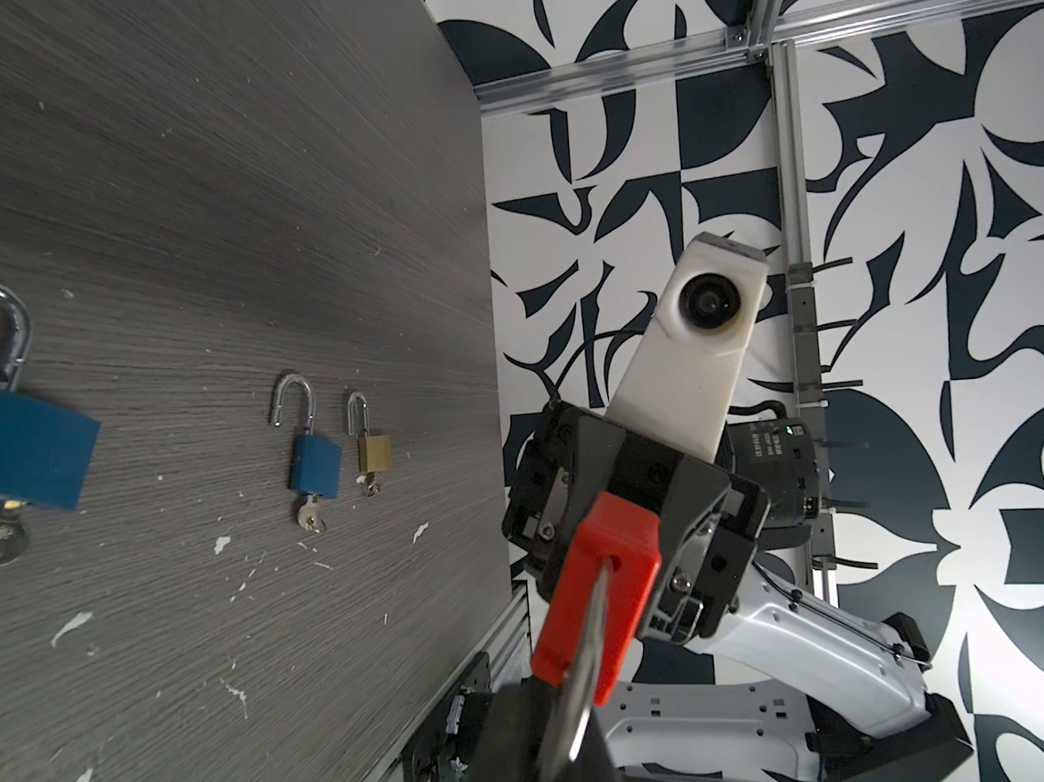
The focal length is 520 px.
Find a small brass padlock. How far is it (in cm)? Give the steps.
Location: (376, 452)
Endpoints: (356, 392), (382, 479)
Size in pixels = sqrt((382 - 356)^2 + (479 - 392)^2) = 91 px
Real size ≈ 7.0 cm
Depth = focal length * real size / size in pixels = 520 * 7.0 / 91 = 40.0 cm
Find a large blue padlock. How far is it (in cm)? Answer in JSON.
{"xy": [21, 449], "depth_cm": 18.6}
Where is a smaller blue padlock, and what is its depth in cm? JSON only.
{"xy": [314, 452], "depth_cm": 34.5}
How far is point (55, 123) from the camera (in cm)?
21.4
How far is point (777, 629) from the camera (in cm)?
33.7
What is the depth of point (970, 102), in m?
0.698
